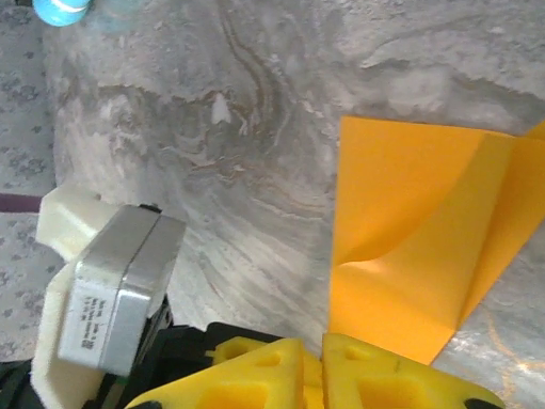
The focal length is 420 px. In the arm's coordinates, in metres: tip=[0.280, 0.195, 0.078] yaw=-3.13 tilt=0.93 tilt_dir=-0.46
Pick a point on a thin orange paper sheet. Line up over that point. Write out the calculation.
Thin orange paper sheet: at (441, 203)
Where the gripper would land: (464, 295)
Offset right in the picture ≈ -0.007 m
Offset up in the picture ≈ 0.030 m
Picture right, in the arm's axes = (cos(yaw), sin(yaw)) = (cos(-3.13), sin(-3.13)) = (-1.000, -0.012)
Picture up, in the arm's axes = (-sin(yaw), cos(yaw)) = (0.012, -1.000)
Move = offset right × picture right + offset up × picture up = -0.007 × (-1.000, -0.012) + 0.030 × (0.012, -1.000) = (0.007, -0.030) m
Target = tip + move = (0.280, 0.195) + (0.007, -0.030) = (0.287, 0.165) m
Distance to move = √(0.007² + (-0.030)²) = 0.031 m
Lined up before moving (within 0.02 m)? 0.031 ≥ 0.02, so no
